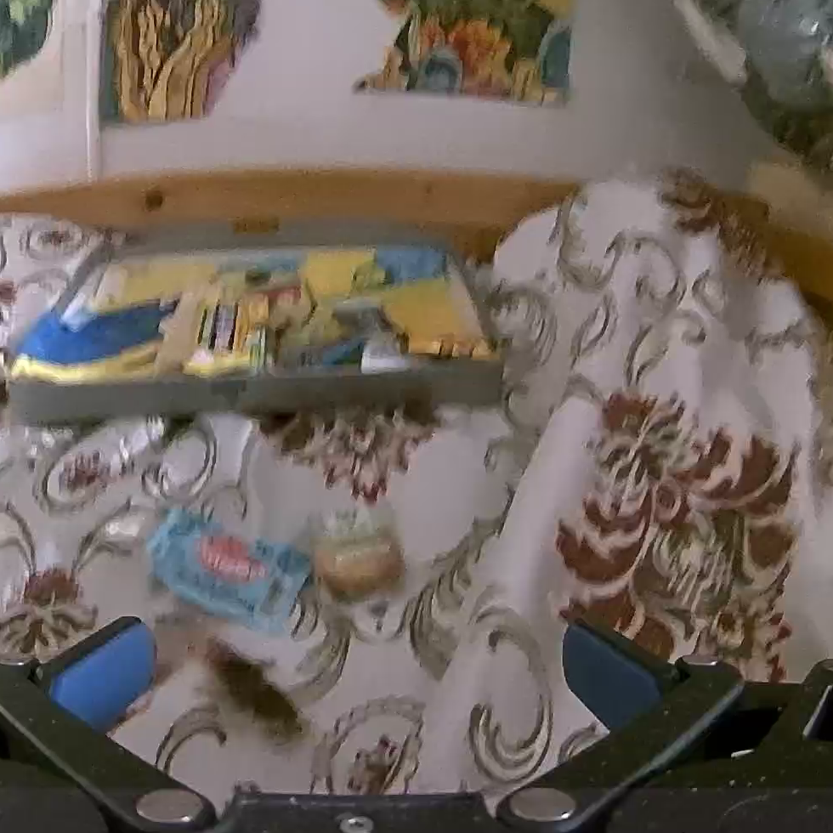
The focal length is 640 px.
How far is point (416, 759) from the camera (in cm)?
21.7
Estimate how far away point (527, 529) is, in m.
0.311
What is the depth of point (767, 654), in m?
0.239
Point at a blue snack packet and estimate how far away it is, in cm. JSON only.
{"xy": [248, 583], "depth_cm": 34.6}
